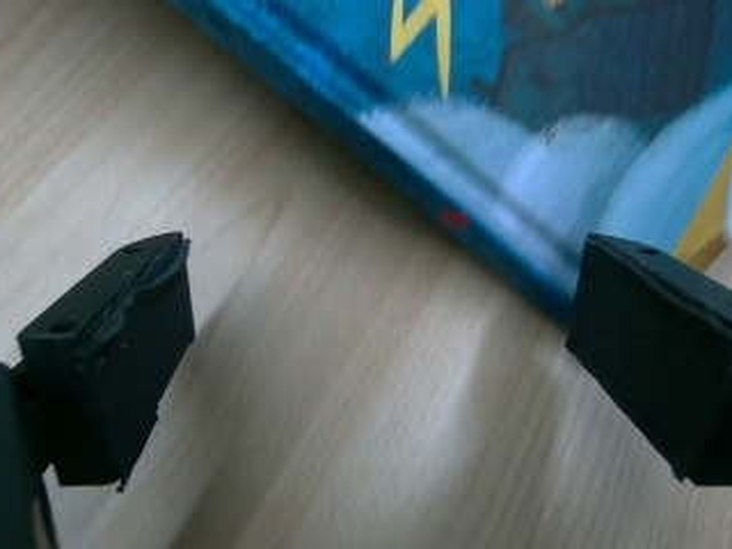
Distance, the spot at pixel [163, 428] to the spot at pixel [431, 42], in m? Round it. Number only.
0.09

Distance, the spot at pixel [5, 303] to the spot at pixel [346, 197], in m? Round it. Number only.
0.08

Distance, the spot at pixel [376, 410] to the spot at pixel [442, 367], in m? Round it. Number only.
0.02

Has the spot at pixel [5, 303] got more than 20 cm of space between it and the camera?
No.

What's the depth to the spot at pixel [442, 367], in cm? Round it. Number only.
11

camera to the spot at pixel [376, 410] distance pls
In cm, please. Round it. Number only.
10

